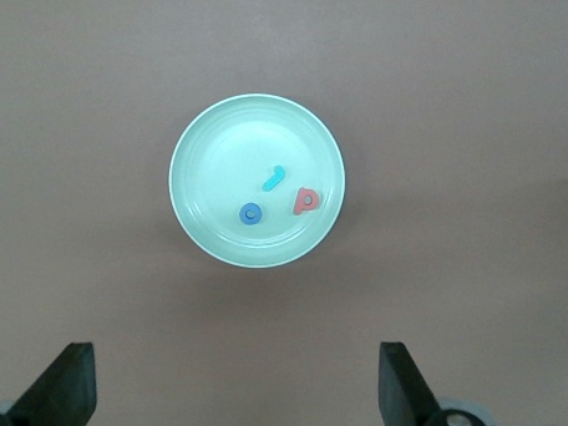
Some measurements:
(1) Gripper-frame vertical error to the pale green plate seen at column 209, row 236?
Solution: Move 47 millimeters down.
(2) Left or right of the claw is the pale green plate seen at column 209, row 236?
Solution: Hmm, left.
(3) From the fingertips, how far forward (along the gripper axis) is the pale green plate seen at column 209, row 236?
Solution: The pale green plate seen at column 209, row 236: 392 millimeters.
